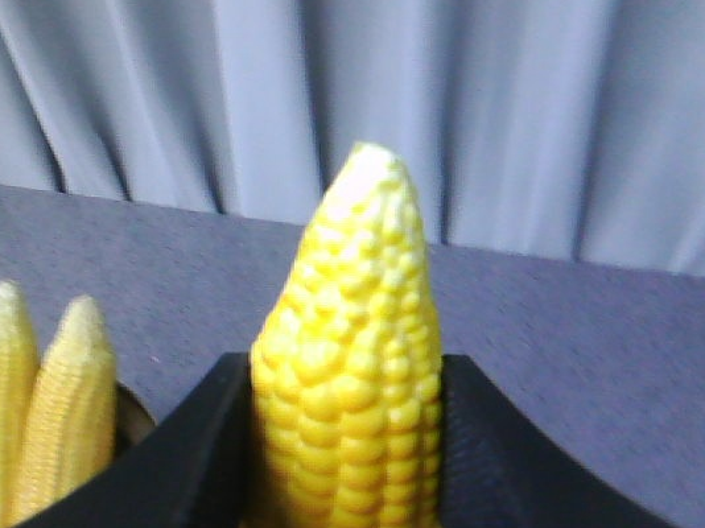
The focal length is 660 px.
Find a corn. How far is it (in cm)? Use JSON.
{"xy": [346, 351], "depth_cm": 9.7}
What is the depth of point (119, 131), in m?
0.717
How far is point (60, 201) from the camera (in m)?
0.787
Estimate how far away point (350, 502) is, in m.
0.099
